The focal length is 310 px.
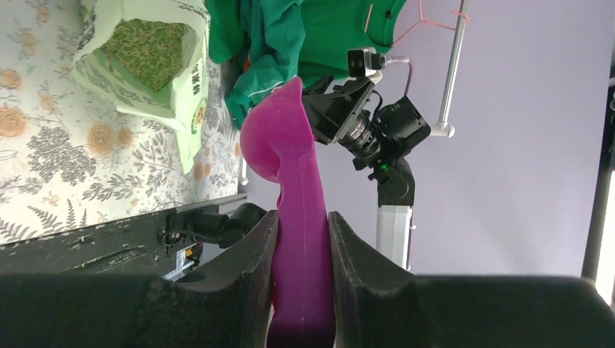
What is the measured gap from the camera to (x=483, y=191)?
2.777 ft

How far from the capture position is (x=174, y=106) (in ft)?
0.971

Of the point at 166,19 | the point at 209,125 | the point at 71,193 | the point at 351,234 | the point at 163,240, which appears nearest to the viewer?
the point at 351,234

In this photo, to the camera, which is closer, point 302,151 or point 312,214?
point 312,214

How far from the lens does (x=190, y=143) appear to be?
391 millimetres

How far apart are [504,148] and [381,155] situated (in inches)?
20.82

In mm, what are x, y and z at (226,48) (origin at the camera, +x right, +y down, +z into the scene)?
(-179, -280, 675)

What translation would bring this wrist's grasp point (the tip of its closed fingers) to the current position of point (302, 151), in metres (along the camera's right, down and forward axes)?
(-0.001, -0.033, 0.025)

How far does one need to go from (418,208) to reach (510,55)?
476 millimetres

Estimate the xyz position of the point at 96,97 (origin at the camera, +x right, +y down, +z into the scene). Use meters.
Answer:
(-0.261, -0.098, 0.379)

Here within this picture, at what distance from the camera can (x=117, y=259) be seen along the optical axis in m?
0.434

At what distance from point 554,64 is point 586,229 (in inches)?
17.21

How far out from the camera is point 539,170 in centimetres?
81.7

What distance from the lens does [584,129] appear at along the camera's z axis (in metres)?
0.795

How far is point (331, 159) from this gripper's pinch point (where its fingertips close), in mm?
782

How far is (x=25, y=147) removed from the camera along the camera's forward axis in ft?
0.988

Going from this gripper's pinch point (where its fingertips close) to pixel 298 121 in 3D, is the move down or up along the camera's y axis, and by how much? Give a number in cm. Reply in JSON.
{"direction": "up", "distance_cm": 5.2}

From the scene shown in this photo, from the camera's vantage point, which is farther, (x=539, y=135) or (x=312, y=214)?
(x=539, y=135)

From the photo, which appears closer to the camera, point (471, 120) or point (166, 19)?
point (166, 19)

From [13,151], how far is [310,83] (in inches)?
28.29

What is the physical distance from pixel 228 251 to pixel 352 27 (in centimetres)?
77.8

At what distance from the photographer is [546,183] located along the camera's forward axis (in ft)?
2.676

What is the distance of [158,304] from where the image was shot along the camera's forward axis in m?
0.034

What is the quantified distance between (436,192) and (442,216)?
6.9 cm

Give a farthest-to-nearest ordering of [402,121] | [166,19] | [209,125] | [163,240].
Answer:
[209,125], [163,240], [402,121], [166,19]

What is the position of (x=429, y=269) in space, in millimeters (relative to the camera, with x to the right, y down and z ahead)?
(343, 261, 881)

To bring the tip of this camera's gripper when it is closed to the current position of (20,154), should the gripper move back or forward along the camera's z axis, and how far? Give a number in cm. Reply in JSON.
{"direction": "forward", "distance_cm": 15.0}
